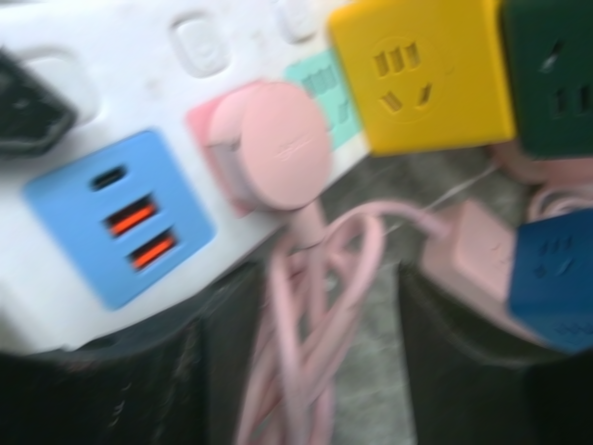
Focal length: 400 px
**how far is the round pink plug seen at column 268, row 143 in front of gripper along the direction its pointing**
around 0.3 in

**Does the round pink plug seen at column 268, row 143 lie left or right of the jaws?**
left

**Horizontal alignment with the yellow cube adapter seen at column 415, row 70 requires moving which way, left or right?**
right

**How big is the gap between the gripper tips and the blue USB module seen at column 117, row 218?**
around 2.9 in

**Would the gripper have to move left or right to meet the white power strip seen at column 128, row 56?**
left

